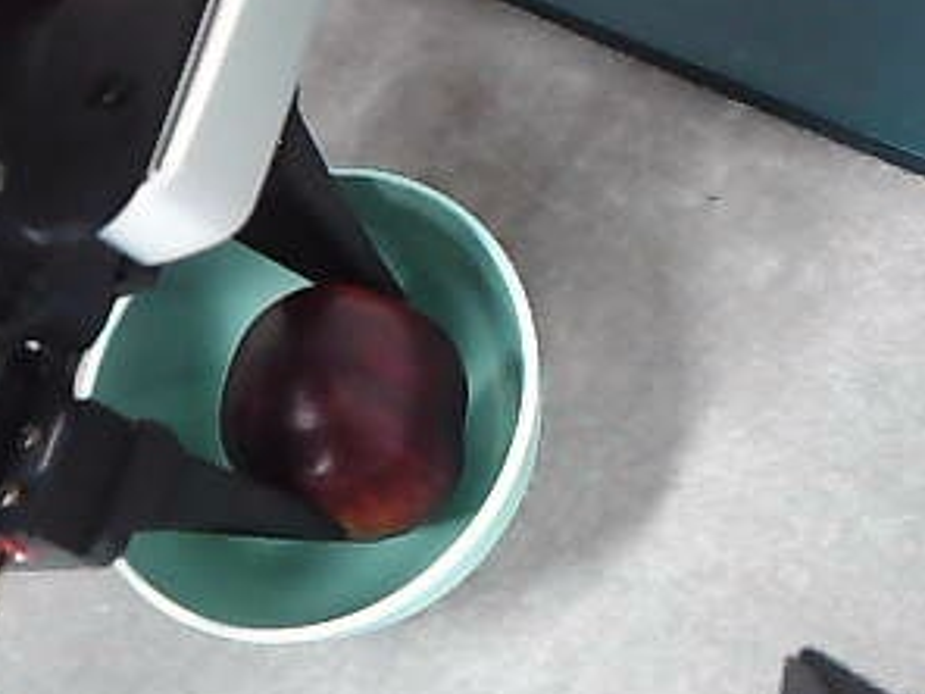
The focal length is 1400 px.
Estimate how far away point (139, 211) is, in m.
0.207
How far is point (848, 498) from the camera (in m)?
0.335
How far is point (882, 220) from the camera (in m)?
0.356
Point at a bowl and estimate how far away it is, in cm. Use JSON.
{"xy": [504, 323], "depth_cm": 33.2}
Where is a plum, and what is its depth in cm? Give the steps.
Pixel: (345, 401)
Edge pixels: (243, 337), (460, 468)
Size in pixels = sqrt((460 - 243)**2 + (468 - 337)**2) = 253 px
Physical size ~ 5.9 cm
Depth = focal length * physical size / size in pixels = 1400 * 5.9 / 253 = 32.6 cm
